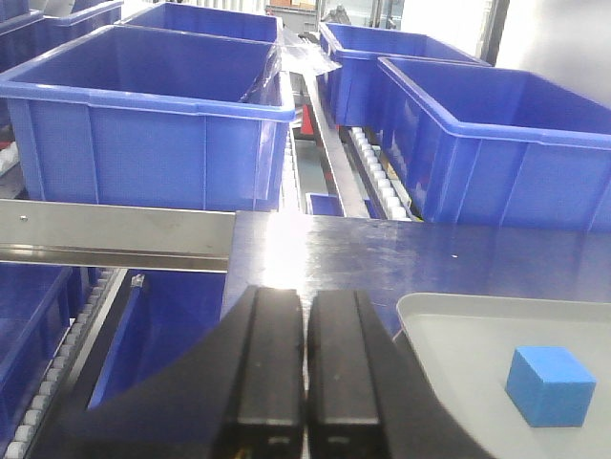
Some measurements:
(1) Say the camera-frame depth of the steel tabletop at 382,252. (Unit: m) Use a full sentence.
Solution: The depth of the steel tabletop at 382,252 is 0.547 metres.
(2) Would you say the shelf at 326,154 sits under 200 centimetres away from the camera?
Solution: Yes.
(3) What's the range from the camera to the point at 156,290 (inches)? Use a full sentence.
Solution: The estimated depth of the point at 156,290 from the camera is 48.5 inches.
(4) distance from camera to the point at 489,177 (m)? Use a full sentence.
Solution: Seen from the camera, the point at 489,177 lies at a depth of 0.616 metres.
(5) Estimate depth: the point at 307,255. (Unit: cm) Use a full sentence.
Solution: Along the camera's viewing axis, the point at 307,255 is 52.2 centimetres out.
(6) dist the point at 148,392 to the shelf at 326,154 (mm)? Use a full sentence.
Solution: Taking depth into account, the point at 148,392 and the shelf at 326,154 are 804 millimetres apart.
